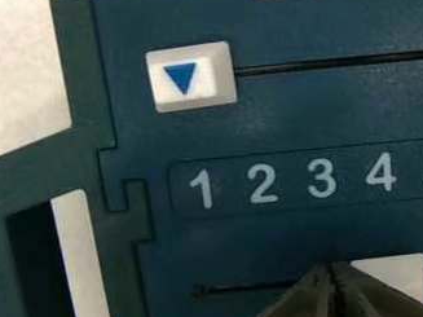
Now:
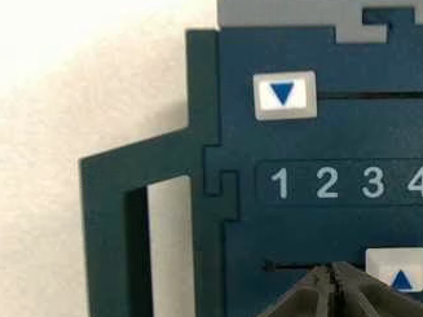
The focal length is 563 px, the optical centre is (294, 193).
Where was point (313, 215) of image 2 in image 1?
[248, 225]
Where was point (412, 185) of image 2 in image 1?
[371, 178]
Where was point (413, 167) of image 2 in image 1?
[371, 155]
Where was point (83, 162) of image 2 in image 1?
out of view
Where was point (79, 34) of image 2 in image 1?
out of view
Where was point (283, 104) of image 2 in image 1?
[185, 93]
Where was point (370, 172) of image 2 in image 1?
[316, 166]
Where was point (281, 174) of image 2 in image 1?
[201, 177]
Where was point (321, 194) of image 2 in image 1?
[256, 199]
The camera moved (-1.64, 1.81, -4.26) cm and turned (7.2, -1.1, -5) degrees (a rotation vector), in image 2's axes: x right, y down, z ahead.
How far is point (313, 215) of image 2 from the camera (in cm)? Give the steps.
Same point in image 1: (248, 225)
Lens distortion: small
Without the rotation = (248, 225) rotated by (-7.2, 1.1, 5) degrees = (253, 293)
Parallax in y = 293 − 215 = 78 px
Pixels from centre = 293 − 193 = 100 px
Depth = (focal length × move down − pixels from centre × move ahead) ÷ parallax = (563 × 1.81 − 100 × (-4.26)) ÷ 78 = (1019.03 − (-426)) ÷ 78 = 1445.03 ÷ 78 = 18.5 cm
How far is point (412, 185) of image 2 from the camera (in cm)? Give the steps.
Same point in image 1: (371, 178)
Lens distortion: small
Without the rotation = (371, 178) rotated by (-7.2, 1.1, 5) degrees = (380, 256)
Parallax in y = 256 − 185 = 71 px
Pixels from centre = 256 − 193 = 63 px
Depth = (focal length × move down − pixels from centre × move ahead) ÷ parallax = (563 × 1.81 − 63 × (-4.26)) ÷ 71 = (1019.03 − (-268.38)) ÷ 71 = 1287.41 ÷ 71 = 18.1 cm
